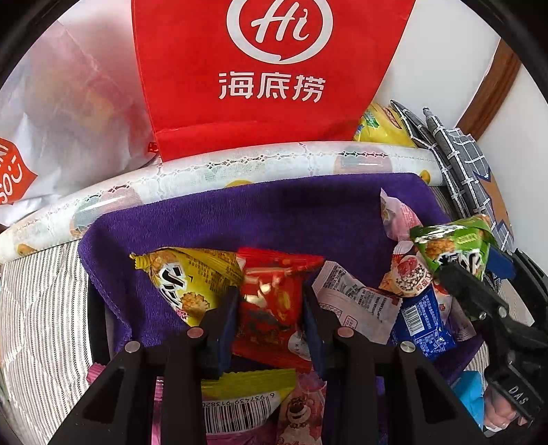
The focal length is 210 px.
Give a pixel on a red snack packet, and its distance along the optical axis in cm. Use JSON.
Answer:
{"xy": [274, 295], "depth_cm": 9.6}

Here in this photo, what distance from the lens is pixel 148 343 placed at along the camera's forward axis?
108mm

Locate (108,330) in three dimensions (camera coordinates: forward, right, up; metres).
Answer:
(0.096, -0.111, -0.069)

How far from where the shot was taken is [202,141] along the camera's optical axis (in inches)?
7.48

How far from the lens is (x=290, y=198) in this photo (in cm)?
17.3

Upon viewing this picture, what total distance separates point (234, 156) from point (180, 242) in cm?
8.0

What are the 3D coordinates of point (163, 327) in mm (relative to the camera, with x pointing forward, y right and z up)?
(118, -75, -70)

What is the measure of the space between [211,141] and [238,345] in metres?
0.179

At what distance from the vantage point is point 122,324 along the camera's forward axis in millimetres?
103

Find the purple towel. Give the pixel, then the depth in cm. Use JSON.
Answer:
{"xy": [274, 213], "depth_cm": 17.3}

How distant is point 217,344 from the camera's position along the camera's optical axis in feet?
0.224

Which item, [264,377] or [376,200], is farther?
[376,200]

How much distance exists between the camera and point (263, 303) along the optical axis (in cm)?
9.6

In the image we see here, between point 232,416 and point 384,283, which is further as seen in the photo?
point 384,283

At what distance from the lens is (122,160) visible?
17.1cm

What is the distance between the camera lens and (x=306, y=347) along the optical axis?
94 mm

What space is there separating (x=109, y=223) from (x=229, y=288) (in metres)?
0.107

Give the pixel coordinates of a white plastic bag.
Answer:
[66,112]

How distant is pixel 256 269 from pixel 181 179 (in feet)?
0.303

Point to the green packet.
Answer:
(453, 247)

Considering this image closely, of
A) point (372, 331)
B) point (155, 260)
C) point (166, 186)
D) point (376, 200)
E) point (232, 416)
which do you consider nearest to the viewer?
point (232, 416)
